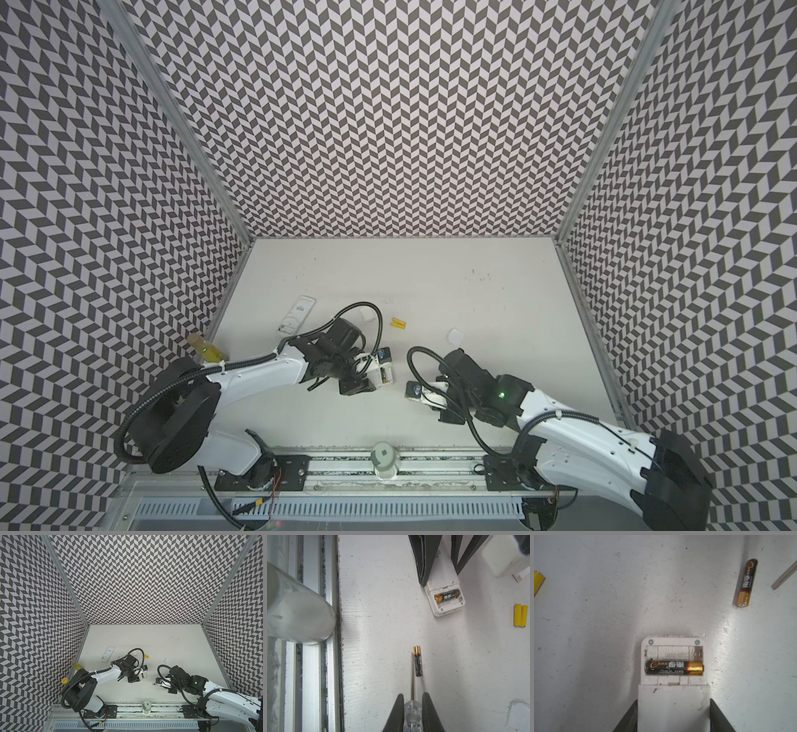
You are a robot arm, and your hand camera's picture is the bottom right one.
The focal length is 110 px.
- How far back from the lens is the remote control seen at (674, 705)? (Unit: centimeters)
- 7.8 cm
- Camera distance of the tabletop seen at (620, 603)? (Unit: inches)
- 4.7 in
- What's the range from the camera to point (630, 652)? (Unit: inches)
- 4.5 in
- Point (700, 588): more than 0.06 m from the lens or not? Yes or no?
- yes
